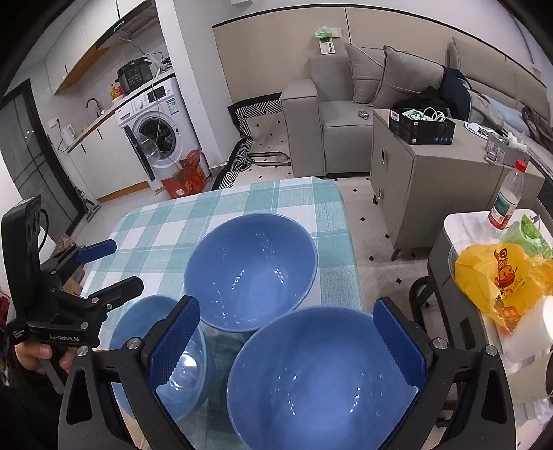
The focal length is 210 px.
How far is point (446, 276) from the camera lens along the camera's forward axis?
42.9cm

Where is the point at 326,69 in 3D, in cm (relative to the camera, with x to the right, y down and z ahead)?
(28.6, -123.6, 115.6)

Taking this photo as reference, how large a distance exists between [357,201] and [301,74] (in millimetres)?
1159

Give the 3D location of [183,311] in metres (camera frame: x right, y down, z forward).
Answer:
(-0.050, 0.035, 0.089)

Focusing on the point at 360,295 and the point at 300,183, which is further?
the point at 300,183

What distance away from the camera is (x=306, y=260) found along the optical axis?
0.253 metres

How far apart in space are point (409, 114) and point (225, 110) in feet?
4.753

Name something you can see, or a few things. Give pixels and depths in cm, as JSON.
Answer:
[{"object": "larger bowl", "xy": [250, 272], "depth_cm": 31.2}]

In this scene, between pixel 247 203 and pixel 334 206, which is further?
pixel 247 203

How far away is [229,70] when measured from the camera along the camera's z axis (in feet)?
4.233

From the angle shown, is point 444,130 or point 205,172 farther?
point 205,172

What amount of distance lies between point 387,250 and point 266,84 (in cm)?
154.7

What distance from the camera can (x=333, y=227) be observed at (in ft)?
1.225

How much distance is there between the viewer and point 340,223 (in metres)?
0.377

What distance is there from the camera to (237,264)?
12.27 inches

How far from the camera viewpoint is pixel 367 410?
0.492 ft

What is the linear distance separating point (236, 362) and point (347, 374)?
119mm

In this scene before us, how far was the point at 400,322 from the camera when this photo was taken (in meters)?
0.080
